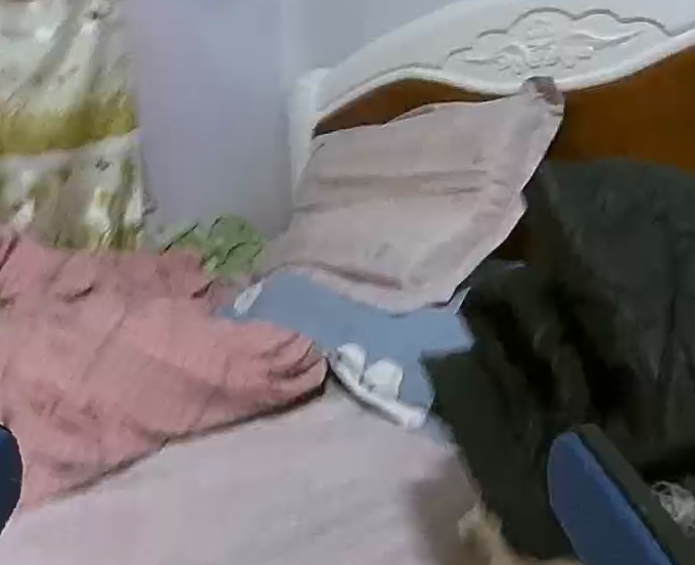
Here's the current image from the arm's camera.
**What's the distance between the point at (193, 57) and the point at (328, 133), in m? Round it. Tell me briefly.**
About 0.38 metres apart.

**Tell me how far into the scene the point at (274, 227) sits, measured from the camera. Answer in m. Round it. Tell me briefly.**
That's 1.57 metres.

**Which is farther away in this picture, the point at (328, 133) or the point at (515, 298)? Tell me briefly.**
The point at (328, 133) is deeper.

